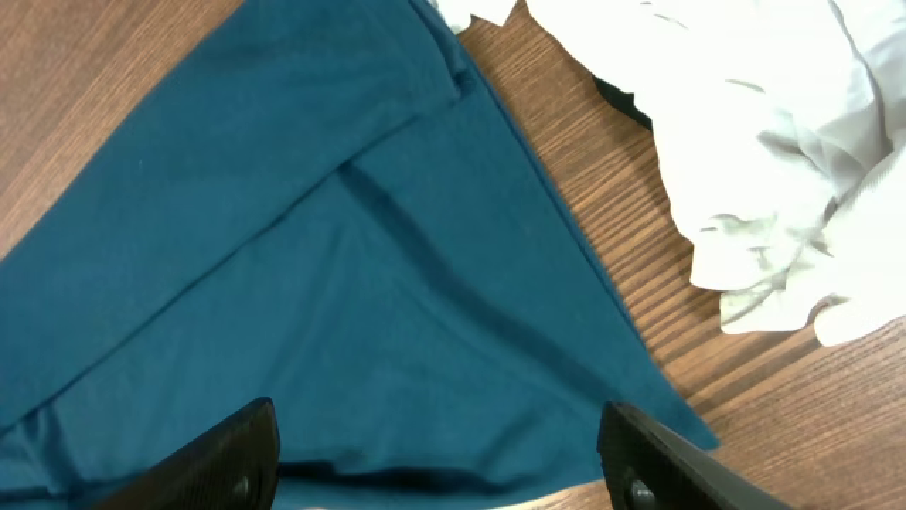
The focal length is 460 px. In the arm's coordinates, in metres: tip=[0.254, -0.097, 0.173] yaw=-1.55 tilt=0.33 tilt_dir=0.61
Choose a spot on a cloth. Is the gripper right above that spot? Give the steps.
Cloth: at (306, 247)
Going straight down, the gripper lands at: (508, 266)
Gap right in the picture ~ -0.131 m
Gap up in the picture ~ 0.007 m
Picture right, in the arm's axes = (cos(yaw), sin(yaw)) = (cos(-1.55), sin(-1.55)) = (0.021, -1.000)
Picture up, in the arm's axes = (-sin(yaw), cos(yaw)) = (1.000, 0.021)
Move = gap right * picture right + gap up * picture up = -0.131 * (0.021, -1.000) + 0.007 * (1.000, 0.021) = (0.004, 0.131) m
New position = tip + move = (0.254, -0.097) + (0.004, 0.131) = (0.258, 0.034) m
Distance to move = sqrt(0.004**2 + 0.131**2) = 0.131 m
Lined up (within 0.02 m)? 0.131 >= 0.02, so no
